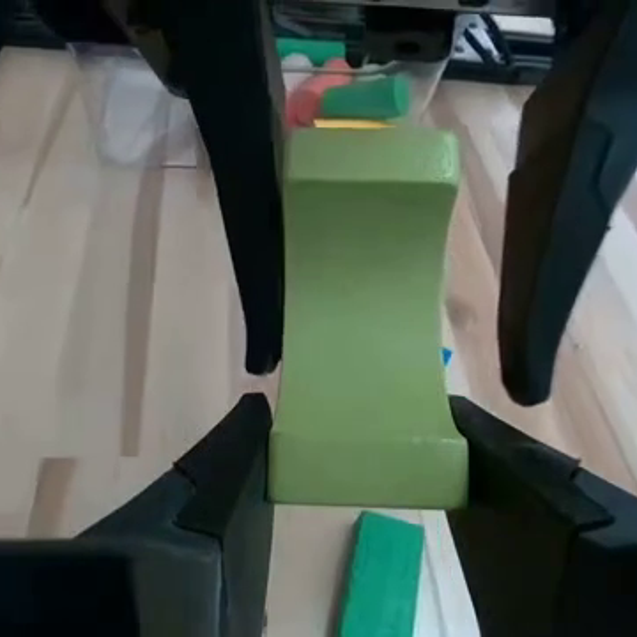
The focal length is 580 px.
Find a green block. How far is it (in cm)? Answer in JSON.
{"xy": [368, 450], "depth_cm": 8.5}
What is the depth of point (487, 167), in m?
0.465
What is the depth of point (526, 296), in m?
0.106
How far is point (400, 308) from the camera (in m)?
0.097
